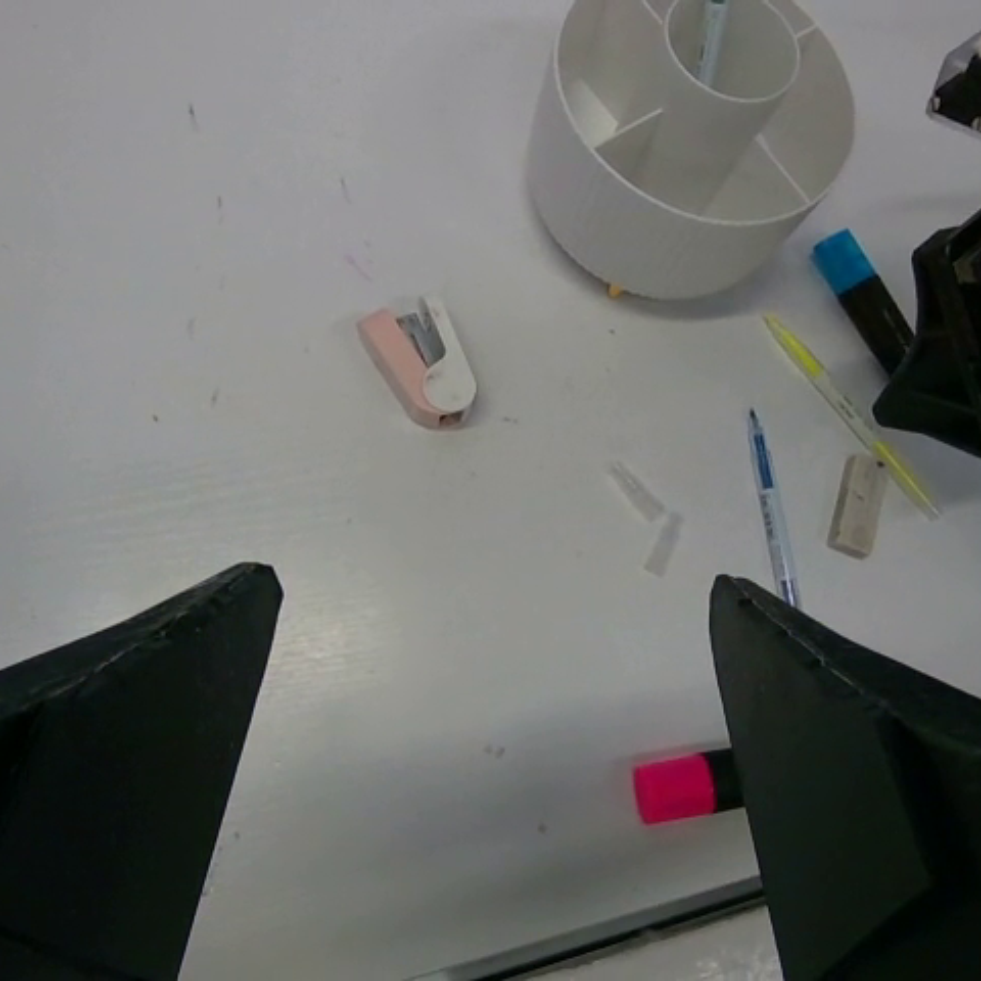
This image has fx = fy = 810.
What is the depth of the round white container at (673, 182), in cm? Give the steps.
Physical size ~ 15.3 cm
Opposite edges: (530, 149), (851, 149)
Apparent size = 851 - 530 = 321 px
Distance = focal length * physical size / apparent size = 810 * 15.3 / 321 = 38.6 cm
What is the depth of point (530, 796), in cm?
36.5
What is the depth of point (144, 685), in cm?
10.0
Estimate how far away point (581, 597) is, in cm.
39.2
